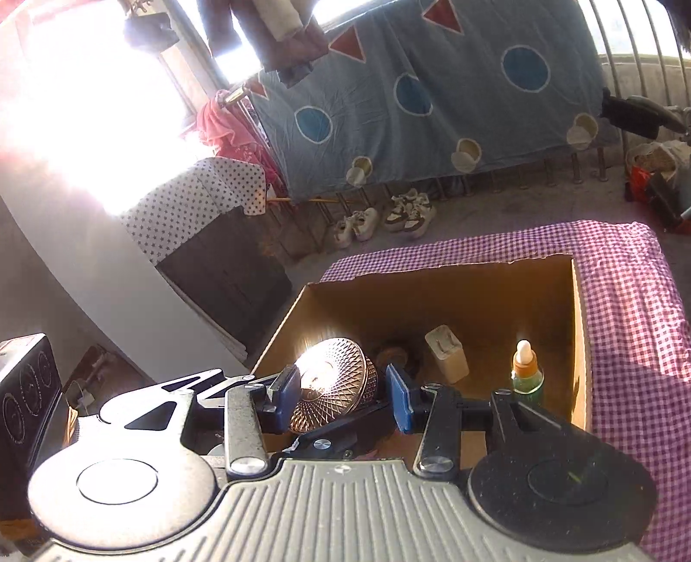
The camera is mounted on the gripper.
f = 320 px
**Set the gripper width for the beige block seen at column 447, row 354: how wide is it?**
around 2.8 centimeters

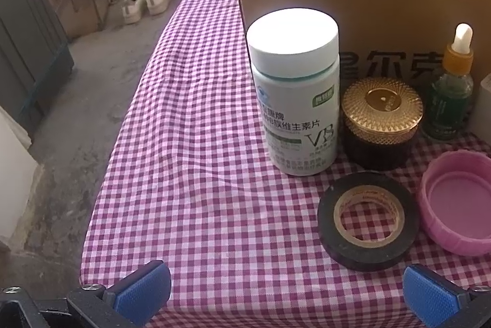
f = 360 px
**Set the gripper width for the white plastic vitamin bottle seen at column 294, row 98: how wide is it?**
around 4.6 centimeters

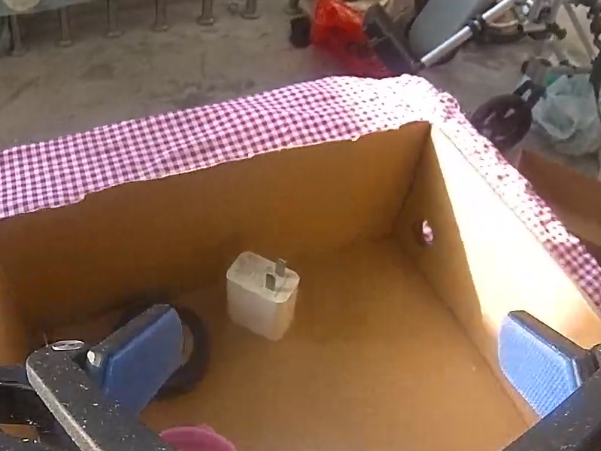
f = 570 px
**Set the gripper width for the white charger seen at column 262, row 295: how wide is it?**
around 4.3 centimeters

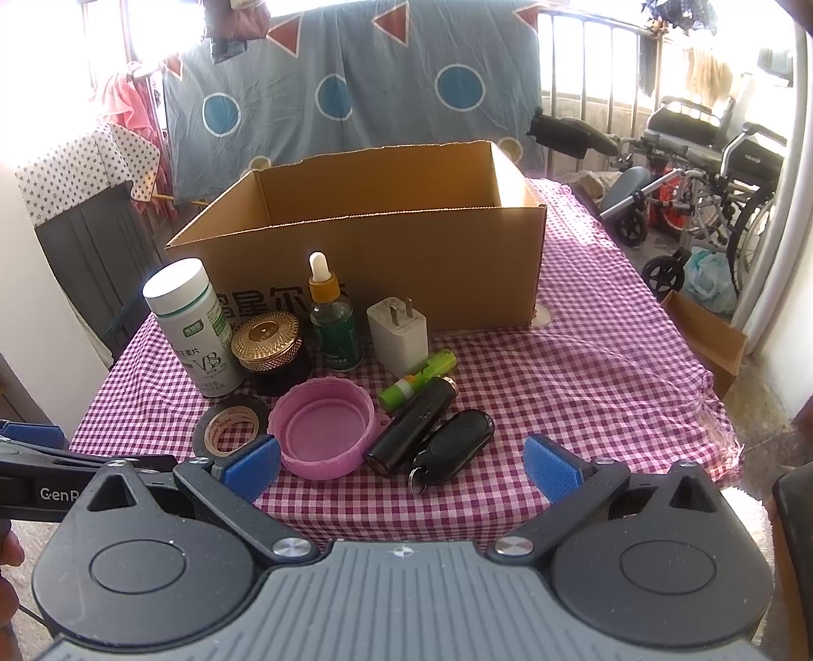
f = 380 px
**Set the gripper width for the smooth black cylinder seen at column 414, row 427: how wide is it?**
around 2.3 centimeters

